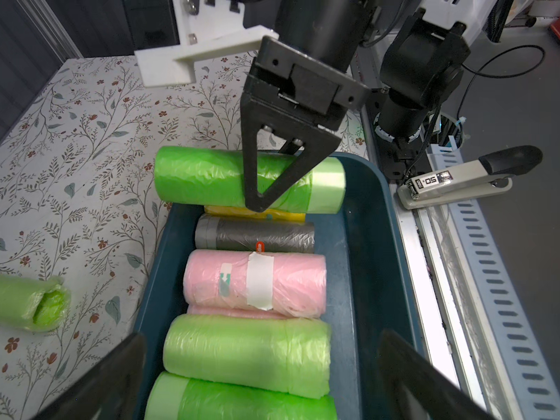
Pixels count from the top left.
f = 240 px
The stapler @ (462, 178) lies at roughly 313 millimetres from the camera.
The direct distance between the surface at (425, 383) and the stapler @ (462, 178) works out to 313 millimetres.
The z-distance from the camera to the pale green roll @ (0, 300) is 238 millimetres.
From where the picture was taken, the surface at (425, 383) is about 73 millimetres away.
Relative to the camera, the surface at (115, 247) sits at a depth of 318 millimetres.
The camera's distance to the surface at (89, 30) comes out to 551 millimetres.
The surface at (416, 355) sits 82 millimetres from the camera.
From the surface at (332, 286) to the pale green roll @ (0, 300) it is 382 millimetres.
